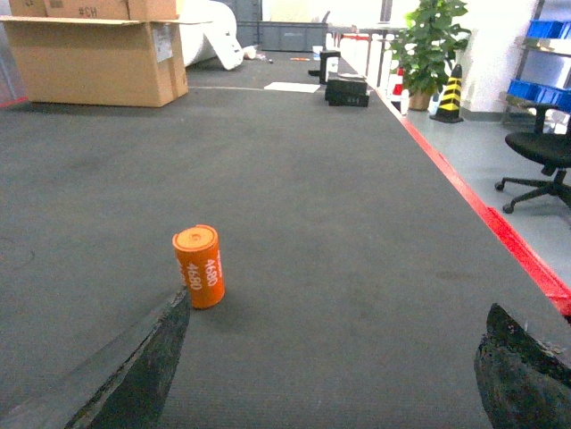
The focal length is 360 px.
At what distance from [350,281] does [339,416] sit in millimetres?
171

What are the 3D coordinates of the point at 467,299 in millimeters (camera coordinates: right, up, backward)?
(205, -90, -419)

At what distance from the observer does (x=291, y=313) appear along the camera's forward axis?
392 mm

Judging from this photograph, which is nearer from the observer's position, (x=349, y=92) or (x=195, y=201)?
(x=195, y=201)

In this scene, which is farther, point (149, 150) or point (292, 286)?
point (149, 150)

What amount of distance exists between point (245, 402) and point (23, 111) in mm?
1224

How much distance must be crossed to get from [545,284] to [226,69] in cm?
185.5

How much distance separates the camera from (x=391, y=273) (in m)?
0.46

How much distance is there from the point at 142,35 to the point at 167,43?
123 millimetres

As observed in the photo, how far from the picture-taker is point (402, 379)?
0.33m

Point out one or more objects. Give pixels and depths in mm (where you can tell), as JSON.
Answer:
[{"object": "potted plant", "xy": [428, 45]}, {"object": "orange cap", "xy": [199, 266], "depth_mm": 362}, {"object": "office chair", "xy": [544, 152]}]

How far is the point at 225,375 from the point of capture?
326mm

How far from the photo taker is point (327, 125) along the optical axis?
103.1 centimetres

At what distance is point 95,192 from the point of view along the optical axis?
2.071ft

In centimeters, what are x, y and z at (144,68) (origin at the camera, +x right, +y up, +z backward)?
(-45.5, 47.5, -109.7)

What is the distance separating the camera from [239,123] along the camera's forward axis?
40.48 inches

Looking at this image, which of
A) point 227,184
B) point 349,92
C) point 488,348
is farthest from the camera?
point 349,92

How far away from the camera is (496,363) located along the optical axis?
8.9 centimetres
